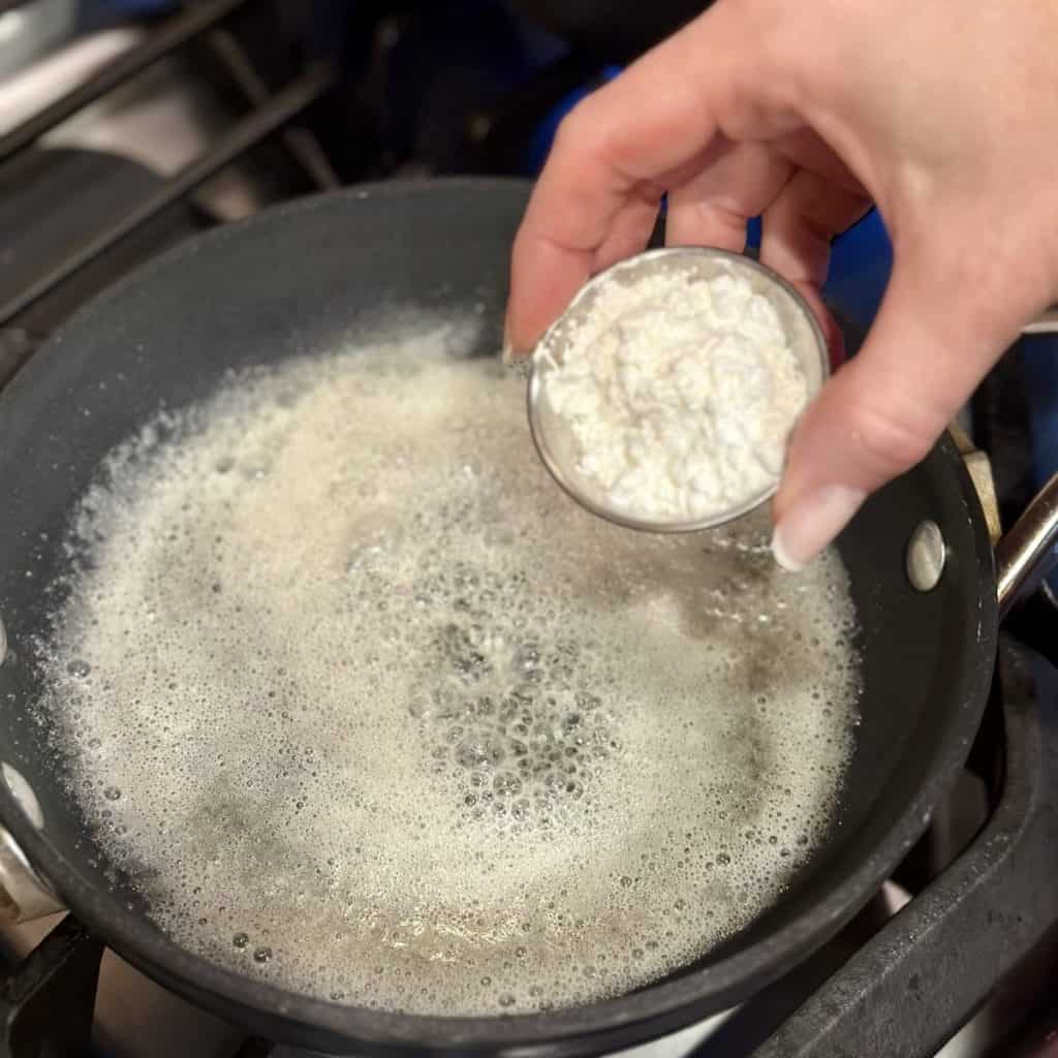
Input: Distance of the silver measuring scoop from the lens?
Output: 34.6 cm
Input: Depth to the spot at pixel (x=101, y=685), please.
Output: 36.2 cm
Input: What's farther from the viewpoint: the spot at pixel (x=765, y=455) or the spot at pixel (x=163, y=308)?
Output: the spot at pixel (x=163, y=308)
Input: What distance is the spot at pixel (x=936, y=337) from the camera at?
Output: 29.0 cm
Input: What's the as-the-crow-flies distance from the spot at pixel (x=163, y=308) to the silver measuring scoop @ (x=583, y=306)?
Output: 9.7 cm
Input: How much is the distance from the spot at pixel (x=765, y=455) to the spot at pixel (x=936, y=337)?
Output: 4.6 cm
